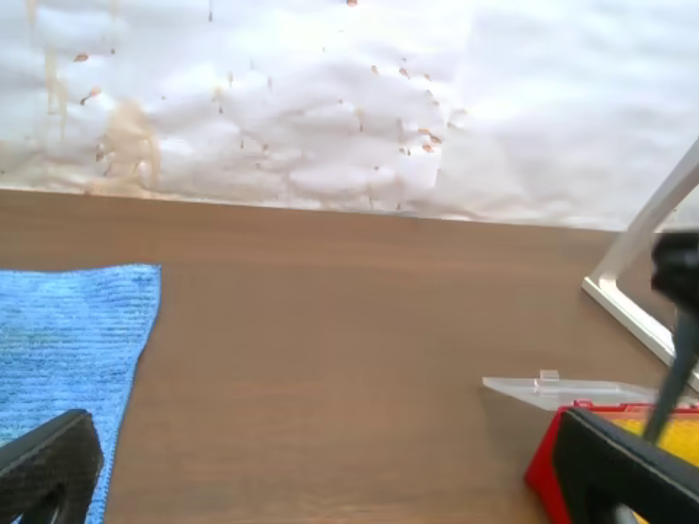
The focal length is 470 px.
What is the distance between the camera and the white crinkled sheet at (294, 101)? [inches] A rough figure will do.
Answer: 22 inches
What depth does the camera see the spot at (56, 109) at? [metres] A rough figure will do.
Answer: 0.51 metres
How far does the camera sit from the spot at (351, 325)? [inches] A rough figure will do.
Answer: 16 inches
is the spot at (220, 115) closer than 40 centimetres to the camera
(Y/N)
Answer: N
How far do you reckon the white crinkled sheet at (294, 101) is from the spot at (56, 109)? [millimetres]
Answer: 270 millimetres
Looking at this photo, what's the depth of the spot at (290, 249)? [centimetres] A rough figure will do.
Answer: 52 centimetres
